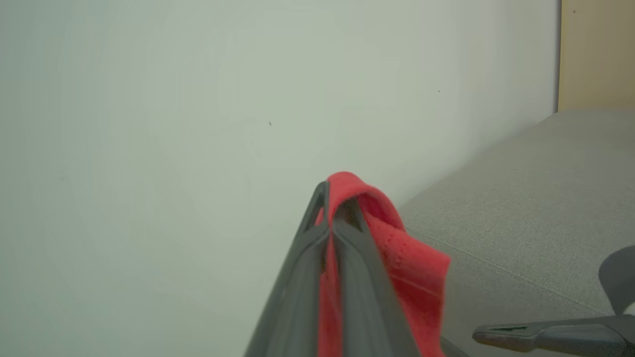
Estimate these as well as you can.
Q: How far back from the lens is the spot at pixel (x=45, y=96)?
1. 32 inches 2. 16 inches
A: 2
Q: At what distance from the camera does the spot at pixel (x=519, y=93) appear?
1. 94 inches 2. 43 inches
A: 2
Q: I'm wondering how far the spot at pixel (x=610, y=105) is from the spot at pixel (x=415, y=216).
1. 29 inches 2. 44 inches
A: 2
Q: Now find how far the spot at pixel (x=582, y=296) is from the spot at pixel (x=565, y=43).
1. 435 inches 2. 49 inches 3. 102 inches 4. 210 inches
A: 2
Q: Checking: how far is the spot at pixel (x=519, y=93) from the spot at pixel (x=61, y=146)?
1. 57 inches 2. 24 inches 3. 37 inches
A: 1
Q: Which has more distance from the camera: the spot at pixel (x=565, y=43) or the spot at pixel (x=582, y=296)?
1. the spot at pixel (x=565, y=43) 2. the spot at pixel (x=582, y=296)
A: 1
